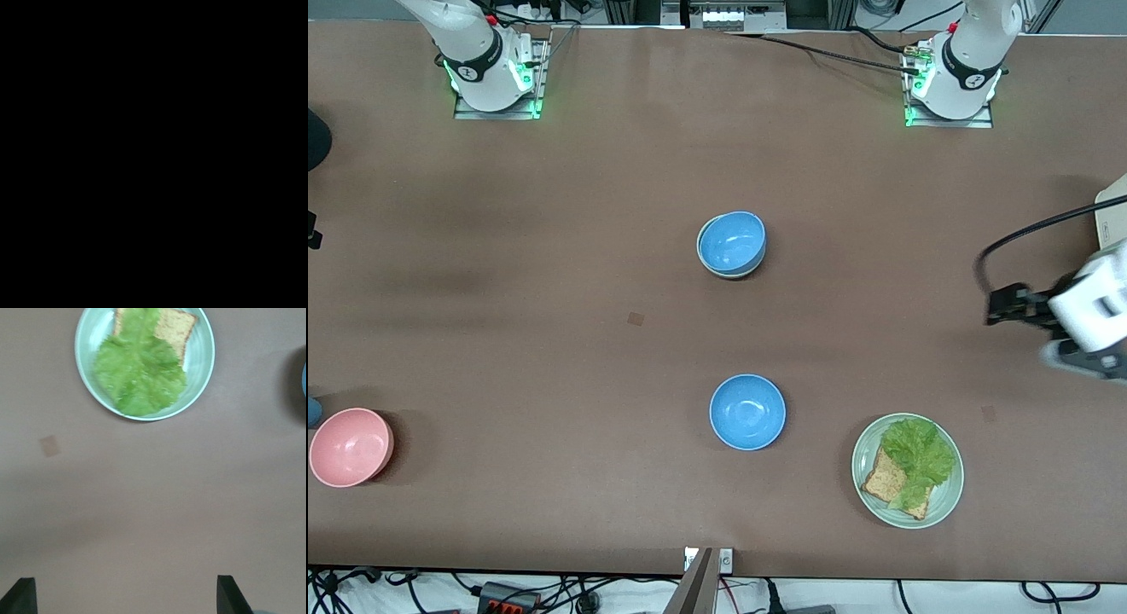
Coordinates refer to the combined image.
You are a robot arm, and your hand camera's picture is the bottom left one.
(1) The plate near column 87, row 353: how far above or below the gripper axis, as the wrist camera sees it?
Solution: You need 0.201 m up.
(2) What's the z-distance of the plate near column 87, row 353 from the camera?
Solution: Looks like 0.435 m.
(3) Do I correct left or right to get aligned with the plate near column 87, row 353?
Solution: Hmm, left.
